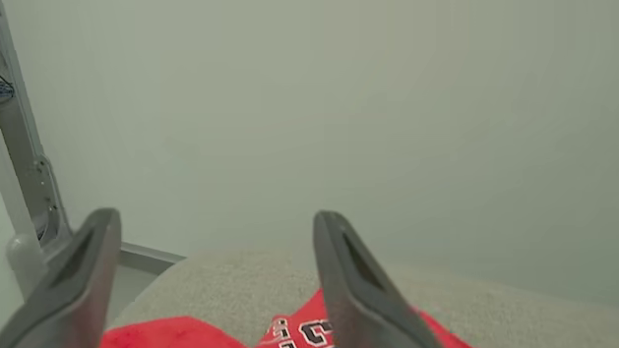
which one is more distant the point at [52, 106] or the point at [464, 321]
The point at [52, 106]

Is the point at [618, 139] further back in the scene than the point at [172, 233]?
No

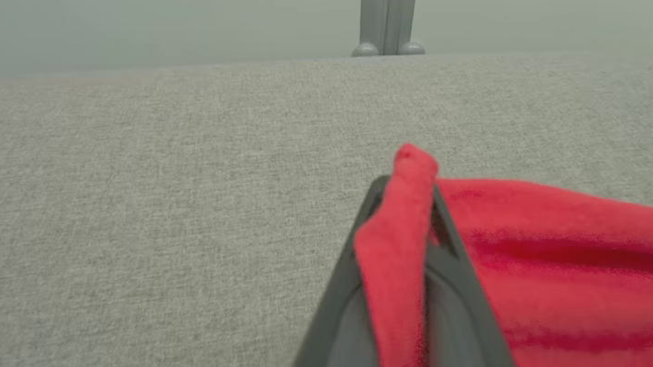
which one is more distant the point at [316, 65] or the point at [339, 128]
The point at [316, 65]

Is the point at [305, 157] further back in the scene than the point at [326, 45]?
No

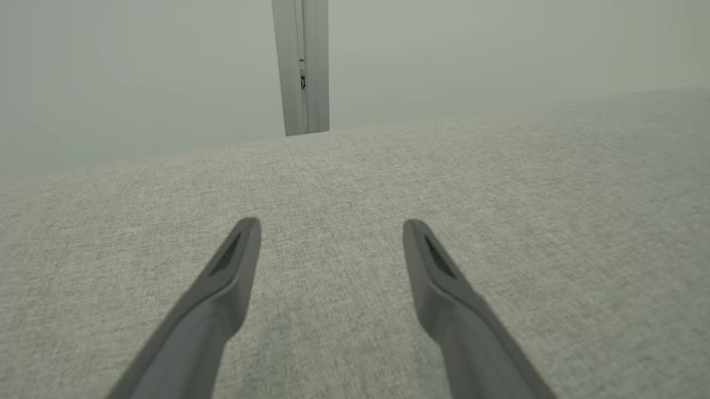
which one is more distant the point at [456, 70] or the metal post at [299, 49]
The point at [456, 70]

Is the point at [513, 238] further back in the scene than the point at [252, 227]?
Yes

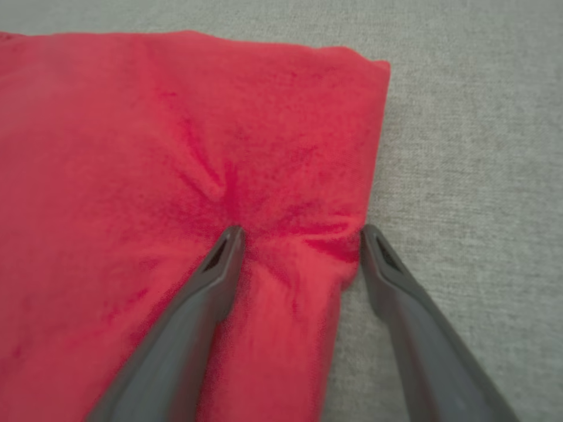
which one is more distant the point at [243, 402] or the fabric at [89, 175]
The fabric at [89, 175]

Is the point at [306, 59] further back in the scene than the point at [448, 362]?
Yes

